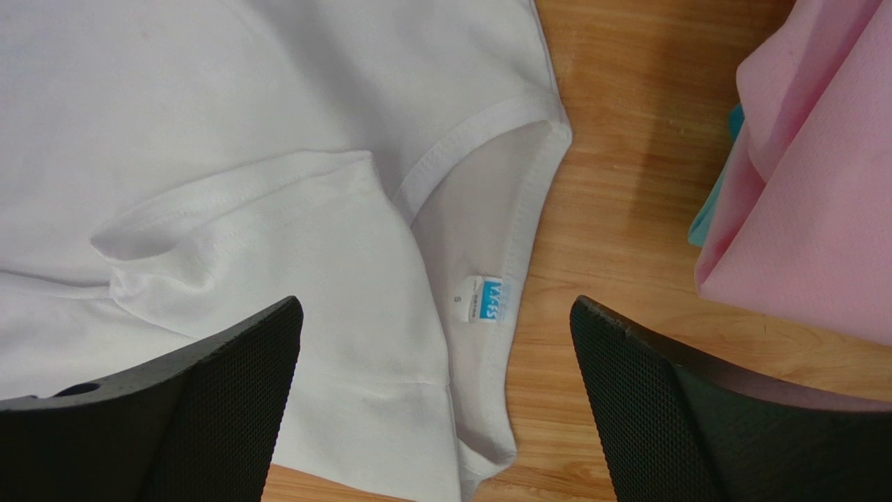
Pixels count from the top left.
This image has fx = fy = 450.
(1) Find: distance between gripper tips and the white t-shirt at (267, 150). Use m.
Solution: ~0.138 metres
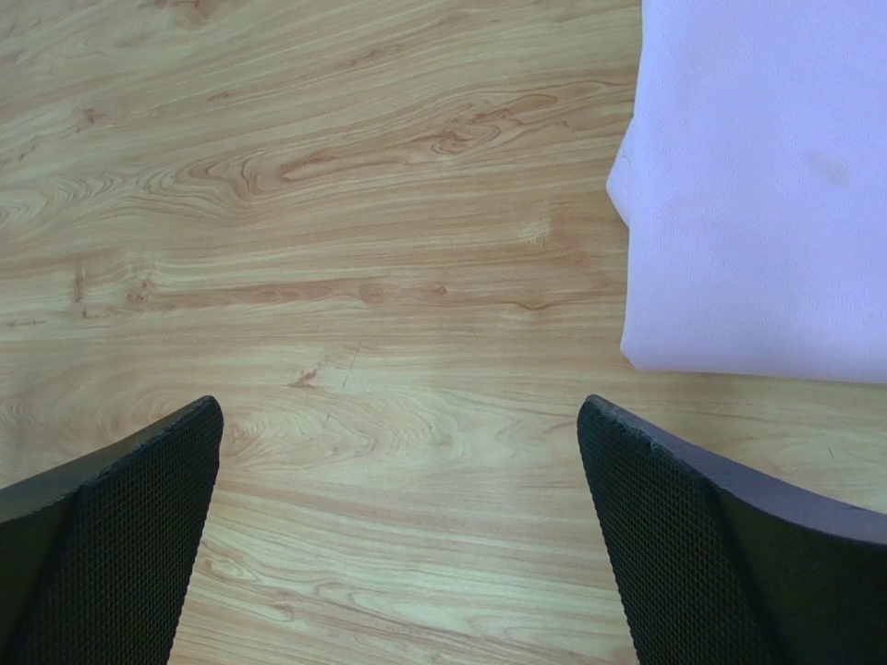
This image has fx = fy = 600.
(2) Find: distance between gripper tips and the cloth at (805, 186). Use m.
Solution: ~0.165 metres
